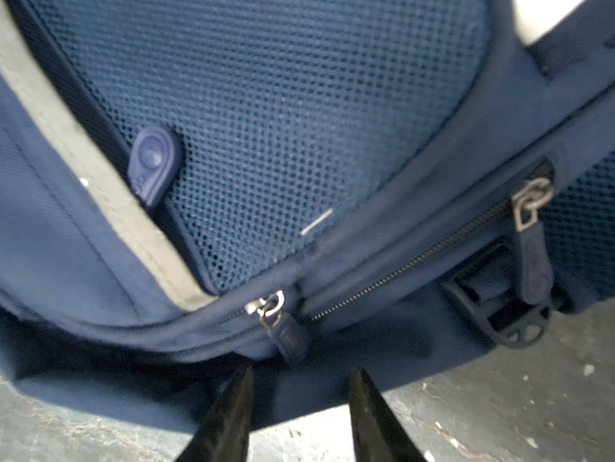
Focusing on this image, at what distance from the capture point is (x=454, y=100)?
0.064 meters

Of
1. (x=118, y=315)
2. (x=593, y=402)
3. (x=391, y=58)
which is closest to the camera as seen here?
(x=391, y=58)

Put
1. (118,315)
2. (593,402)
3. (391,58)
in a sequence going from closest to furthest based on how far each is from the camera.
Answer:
(391,58)
(118,315)
(593,402)

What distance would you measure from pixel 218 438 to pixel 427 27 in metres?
0.106

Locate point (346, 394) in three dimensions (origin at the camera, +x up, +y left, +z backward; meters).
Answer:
(-0.058, -0.015, -0.098)

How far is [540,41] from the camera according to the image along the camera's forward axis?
2.84 inches

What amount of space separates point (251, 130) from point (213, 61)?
20 mm

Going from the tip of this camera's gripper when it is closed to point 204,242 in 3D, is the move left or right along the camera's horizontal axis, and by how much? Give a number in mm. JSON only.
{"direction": "left", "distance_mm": 29}

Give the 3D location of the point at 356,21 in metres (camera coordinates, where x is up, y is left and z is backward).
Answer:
(0.050, -0.012, -0.067)

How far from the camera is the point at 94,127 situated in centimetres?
7.6

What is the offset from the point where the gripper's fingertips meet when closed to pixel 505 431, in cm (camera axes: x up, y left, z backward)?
(-5.1, -11.1, -4.8)

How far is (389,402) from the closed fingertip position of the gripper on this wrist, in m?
0.082

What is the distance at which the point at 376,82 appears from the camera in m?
0.066

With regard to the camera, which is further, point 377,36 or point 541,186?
point 541,186

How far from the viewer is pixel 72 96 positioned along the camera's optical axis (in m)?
0.080

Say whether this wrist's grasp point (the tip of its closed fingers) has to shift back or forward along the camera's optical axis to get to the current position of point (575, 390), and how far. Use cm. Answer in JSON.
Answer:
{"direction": "forward", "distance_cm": 4.7}

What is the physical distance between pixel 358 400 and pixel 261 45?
3.96 inches

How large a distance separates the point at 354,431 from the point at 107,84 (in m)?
0.130

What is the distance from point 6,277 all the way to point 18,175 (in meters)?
0.037

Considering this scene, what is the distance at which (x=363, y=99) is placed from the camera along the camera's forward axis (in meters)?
0.067

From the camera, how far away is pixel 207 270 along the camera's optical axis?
79mm

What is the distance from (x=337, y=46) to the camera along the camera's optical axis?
67mm

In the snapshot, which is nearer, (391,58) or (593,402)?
(391,58)

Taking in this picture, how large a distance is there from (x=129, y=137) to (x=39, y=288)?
64mm

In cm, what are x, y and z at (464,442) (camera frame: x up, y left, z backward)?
(-10.9, -8.6, -14.3)

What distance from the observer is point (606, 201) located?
0.087 meters
